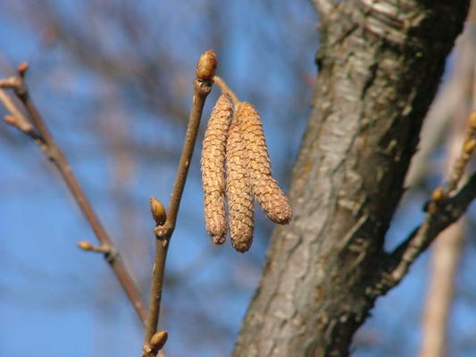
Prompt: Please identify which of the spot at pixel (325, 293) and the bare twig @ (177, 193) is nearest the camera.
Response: the bare twig @ (177, 193)

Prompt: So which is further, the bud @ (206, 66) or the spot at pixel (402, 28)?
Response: the spot at pixel (402, 28)

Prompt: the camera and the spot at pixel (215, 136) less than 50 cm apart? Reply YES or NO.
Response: YES

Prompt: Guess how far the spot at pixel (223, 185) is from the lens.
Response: 22 cm

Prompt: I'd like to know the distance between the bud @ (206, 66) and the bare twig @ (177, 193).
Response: 3 cm

